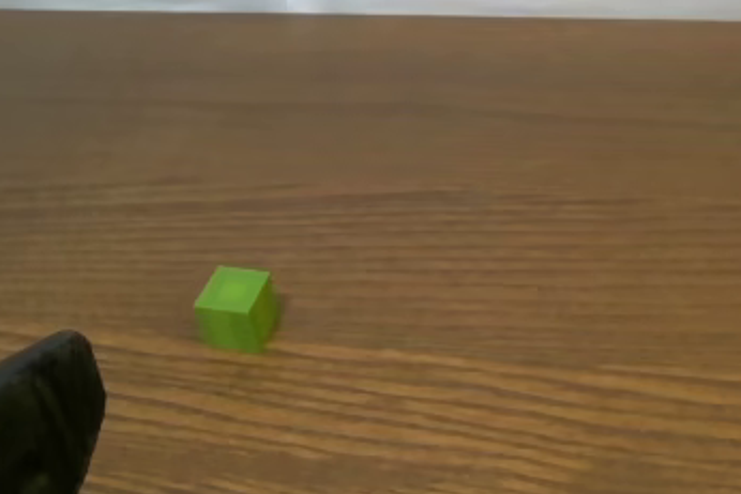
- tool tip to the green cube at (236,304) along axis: 0.172 m
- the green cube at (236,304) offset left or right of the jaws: Left 0.091 m
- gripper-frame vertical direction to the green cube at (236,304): Down
